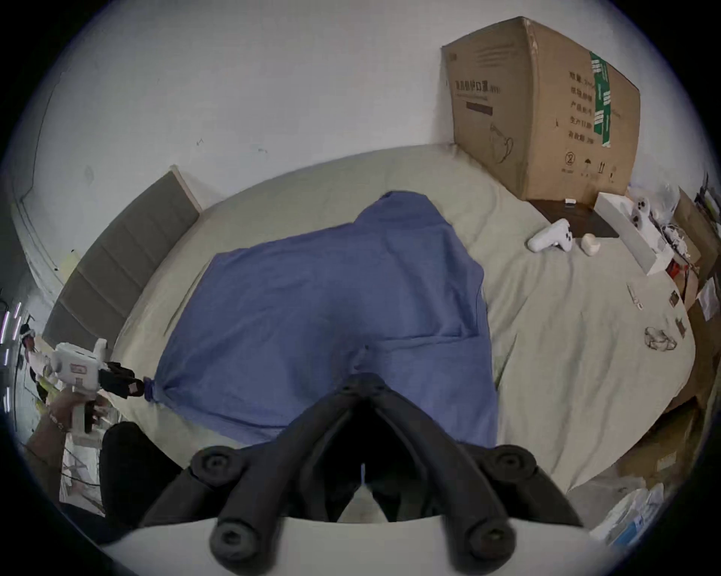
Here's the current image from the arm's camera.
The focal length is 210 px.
* **the surface at 314,107 farther than the surface at 237,371 by:** 41.7 cm.
* **the surface at 496,151 depth:** 47.5 cm.
* **depth of the surface at 356,219:** 46.9 cm.
* **range the surface at 356,219 to the surface at 496,151:** 49.8 cm.
* **relative depth the surface at 357,138 wrt the surface at 354,296:** 49.3 cm.
* **distance from the surface at 354,296 to the surface at 314,107:** 91.9 cm.
* **the surface at 200,218 z-depth:** 97.0 cm.
* **the surface at 200,218 → the surface at 237,371 length:** 113.5 cm.
